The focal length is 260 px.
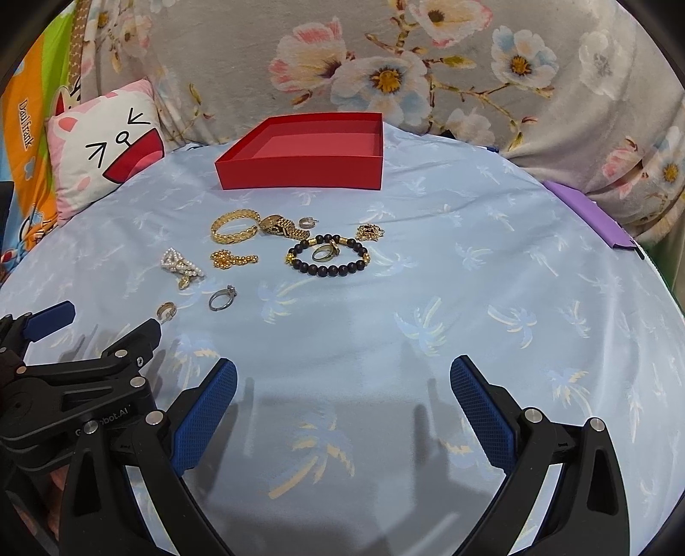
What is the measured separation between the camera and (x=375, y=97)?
48.0 cm

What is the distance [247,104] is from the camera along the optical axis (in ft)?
1.665

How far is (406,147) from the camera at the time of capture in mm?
449

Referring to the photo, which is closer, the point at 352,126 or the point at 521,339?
the point at 521,339

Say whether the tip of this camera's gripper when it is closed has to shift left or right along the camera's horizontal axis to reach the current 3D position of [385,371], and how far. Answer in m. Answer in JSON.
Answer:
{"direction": "right", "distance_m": 0.023}

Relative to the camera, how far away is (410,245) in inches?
9.75

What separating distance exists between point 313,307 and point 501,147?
0.620 metres

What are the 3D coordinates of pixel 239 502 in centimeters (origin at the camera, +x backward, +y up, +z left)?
(-9.1, -10.6, 5.2)

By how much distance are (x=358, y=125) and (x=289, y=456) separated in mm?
555

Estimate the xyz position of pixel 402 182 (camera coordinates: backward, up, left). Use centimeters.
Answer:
(-36.0, 15.3, -8.4)

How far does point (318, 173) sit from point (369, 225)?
0.399 feet

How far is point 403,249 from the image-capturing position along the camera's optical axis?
0.243 metres

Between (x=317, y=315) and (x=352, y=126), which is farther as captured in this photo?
(x=352, y=126)

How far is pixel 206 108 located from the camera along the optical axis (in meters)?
0.505

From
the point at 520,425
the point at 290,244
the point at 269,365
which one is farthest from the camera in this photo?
the point at 290,244

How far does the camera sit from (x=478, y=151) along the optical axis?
1.439 ft

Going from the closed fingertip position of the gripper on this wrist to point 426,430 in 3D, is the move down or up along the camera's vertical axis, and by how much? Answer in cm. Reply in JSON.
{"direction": "down", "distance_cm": 4.0}

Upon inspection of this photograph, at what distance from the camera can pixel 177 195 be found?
35.7 cm

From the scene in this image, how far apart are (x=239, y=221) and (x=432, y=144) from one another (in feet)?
1.309

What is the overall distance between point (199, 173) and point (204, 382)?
0.469m

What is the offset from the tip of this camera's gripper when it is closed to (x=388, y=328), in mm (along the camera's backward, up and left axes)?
(-45, 9, -28)

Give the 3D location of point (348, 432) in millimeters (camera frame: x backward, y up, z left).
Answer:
(-123, -76, -2)

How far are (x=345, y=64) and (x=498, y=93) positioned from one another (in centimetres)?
34.3

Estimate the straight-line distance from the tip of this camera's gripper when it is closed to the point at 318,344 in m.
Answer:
0.039

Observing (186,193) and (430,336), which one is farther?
(186,193)

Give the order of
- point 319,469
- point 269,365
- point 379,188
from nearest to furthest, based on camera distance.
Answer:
1. point 319,469
2. point 269,365
3. point 379,188

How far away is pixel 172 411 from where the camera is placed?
68 mm
